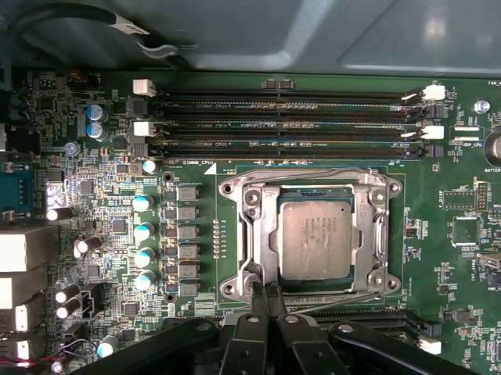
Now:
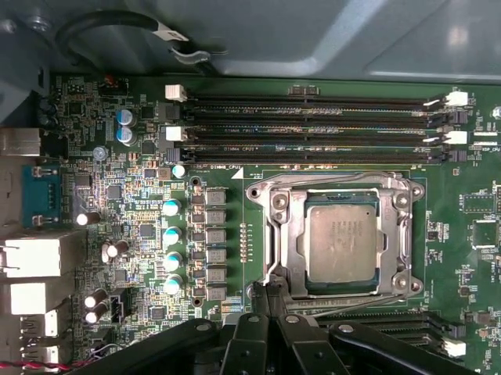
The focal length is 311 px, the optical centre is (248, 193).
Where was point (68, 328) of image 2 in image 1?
[41, 323]
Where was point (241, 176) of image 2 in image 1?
[214, 172]
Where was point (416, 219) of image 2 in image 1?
[394, 215]
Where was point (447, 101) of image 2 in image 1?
[424, 95]
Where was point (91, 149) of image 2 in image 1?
[62, 145]
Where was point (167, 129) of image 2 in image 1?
[135, 124]
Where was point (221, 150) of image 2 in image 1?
[193, 145]
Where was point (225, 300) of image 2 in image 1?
[198, 296]
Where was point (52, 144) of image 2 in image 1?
[21, 139]
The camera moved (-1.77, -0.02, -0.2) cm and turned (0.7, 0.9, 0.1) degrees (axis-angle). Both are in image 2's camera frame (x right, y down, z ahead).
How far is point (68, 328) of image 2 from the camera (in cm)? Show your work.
Match in image 1: (41, 323)
Lens distortion: small
With the camera's turn undone = (41, 323) rotated by (-0.7, -0.9, -0.1) degrees = (33, 329)
Parallax in x = 33 - 68 = -35 px
Pixels from centre = 33 - 248 = -215 px
Depth = (focal length · move right - pixels from centre · move ahead) / parallax = (311 · (-1.77) - (-215) · (-0.2)) / (-35) = (-550.47 - 43) / (-35) = -593.47 / (-35) = 17.0 cm
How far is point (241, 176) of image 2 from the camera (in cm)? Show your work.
Match in image 1: (214, 172)
Lens distortion: small
With the camera's turn undone = (214, 172) rotated by (-0.7, -0.9, -0.1) degrees = (209, 176)
Parallax in x = 209 - 241 = -32 px
Pixels from centre = 209 - 248 = -39 px
Depth = (focal length · move right - pixels from centre · move ahead) / parallax = (311 · (-1.77) - (-39) · (-0.2)) / (-32) = (-550.47 - 7.8) / (-32) = -558.27 / (-32) = 17.4 cm
